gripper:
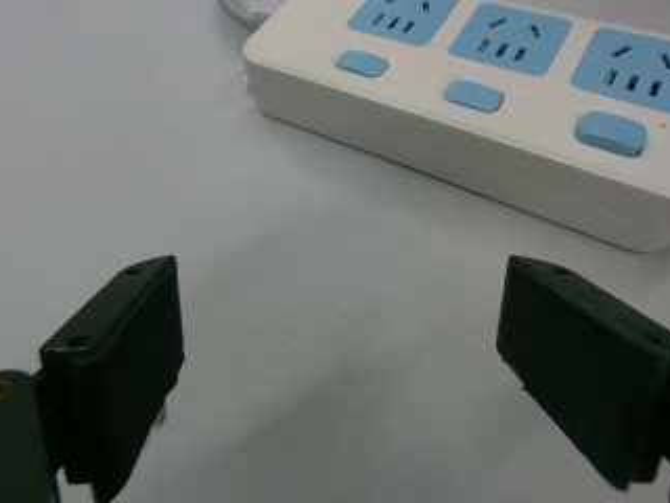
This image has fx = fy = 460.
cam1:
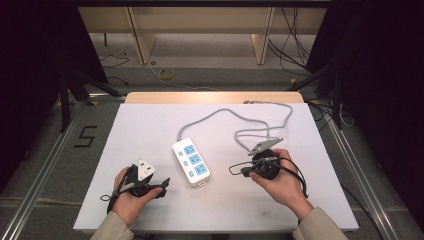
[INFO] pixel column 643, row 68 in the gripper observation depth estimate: 15 centimeters
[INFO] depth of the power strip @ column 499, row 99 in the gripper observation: 15 centimeters
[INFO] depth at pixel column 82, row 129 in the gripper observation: 20 centimeters
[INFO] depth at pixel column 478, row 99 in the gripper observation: 15 centimeters
